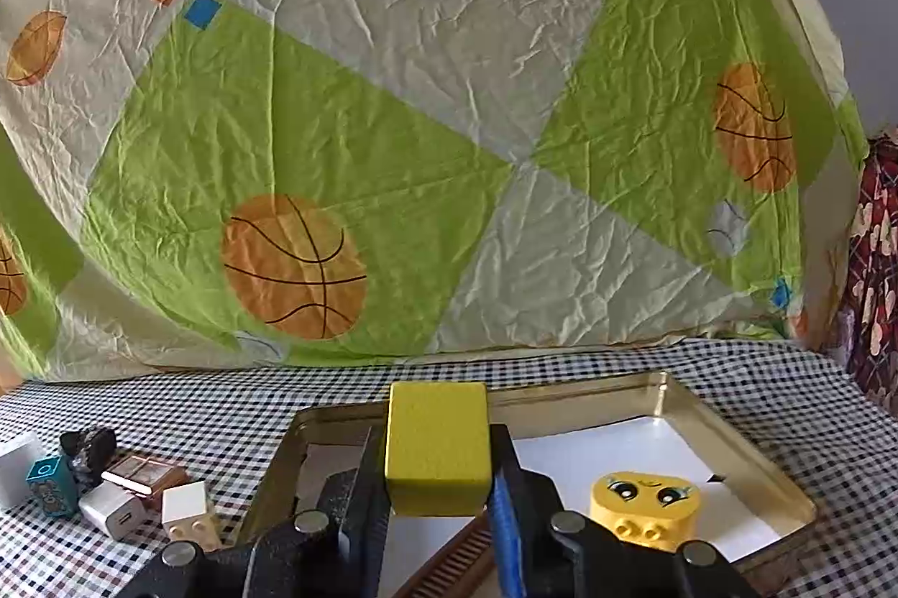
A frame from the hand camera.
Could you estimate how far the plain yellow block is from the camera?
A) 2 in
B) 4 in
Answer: B
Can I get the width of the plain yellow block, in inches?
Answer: 1 in
